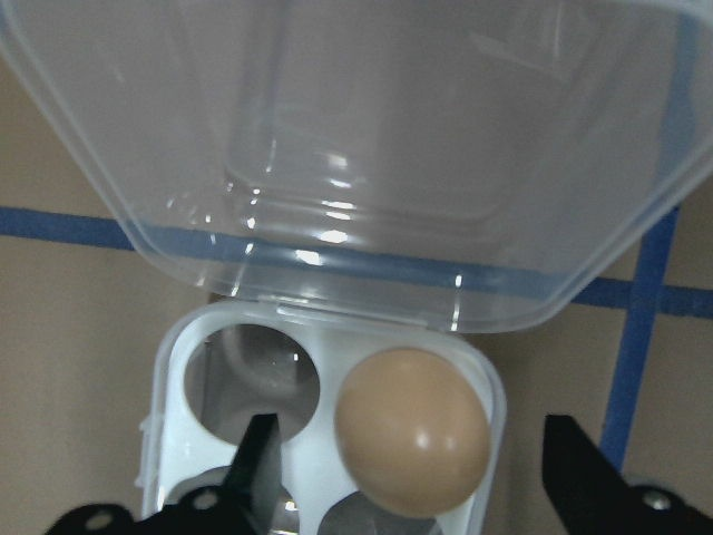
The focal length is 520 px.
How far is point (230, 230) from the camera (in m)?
0.18
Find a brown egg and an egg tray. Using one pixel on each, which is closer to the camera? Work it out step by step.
Brown egg: pixel (409, 420), depth: about 13.1 cm
Egg tray: pixel (182, 450), depth: about 15.6 cm
Compare the depths: 13.1 < 15.6
Closer to the camera: brown egg
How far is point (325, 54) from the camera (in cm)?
16.7
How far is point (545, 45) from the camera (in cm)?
16.5
